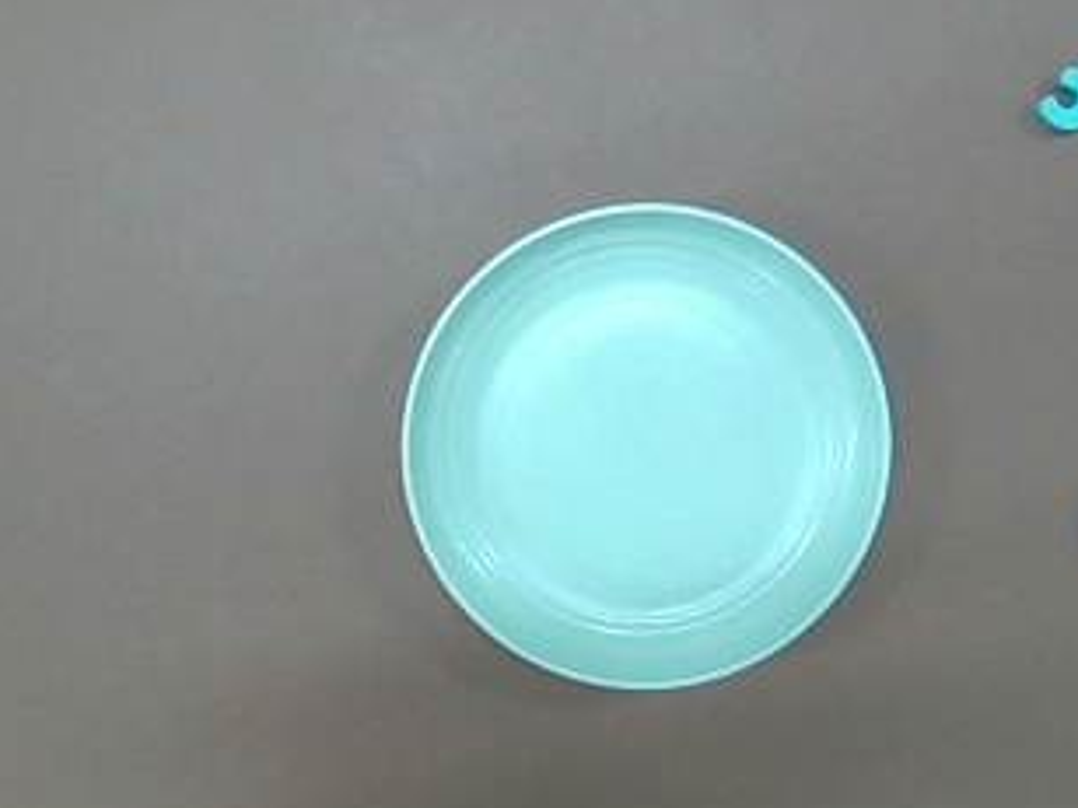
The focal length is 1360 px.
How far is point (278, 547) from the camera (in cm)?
57.9
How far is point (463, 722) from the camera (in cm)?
58.4
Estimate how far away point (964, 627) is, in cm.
57.6
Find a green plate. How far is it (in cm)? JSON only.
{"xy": [649, 449], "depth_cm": 56.6}
